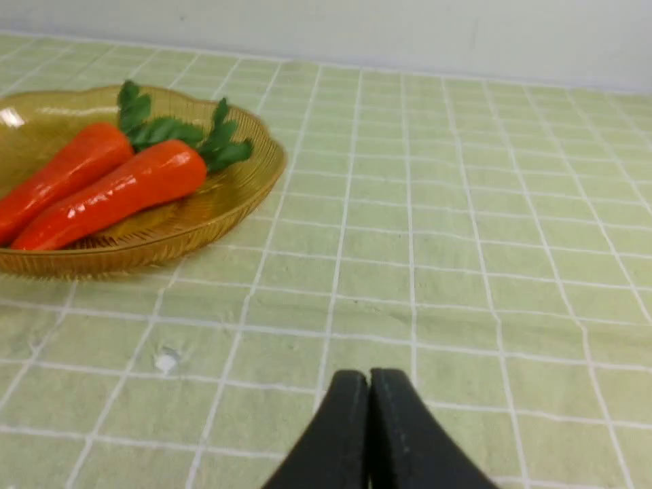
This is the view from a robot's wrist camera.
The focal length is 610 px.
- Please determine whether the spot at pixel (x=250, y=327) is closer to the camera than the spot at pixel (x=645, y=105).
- yes
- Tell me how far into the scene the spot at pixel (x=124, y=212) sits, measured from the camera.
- about 418 mm
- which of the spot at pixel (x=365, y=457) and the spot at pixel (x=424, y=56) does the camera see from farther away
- the spot at pixel (x=424, y=56)
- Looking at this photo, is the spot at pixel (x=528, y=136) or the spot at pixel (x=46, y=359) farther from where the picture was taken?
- the spot at pixel (x=528, y=136)
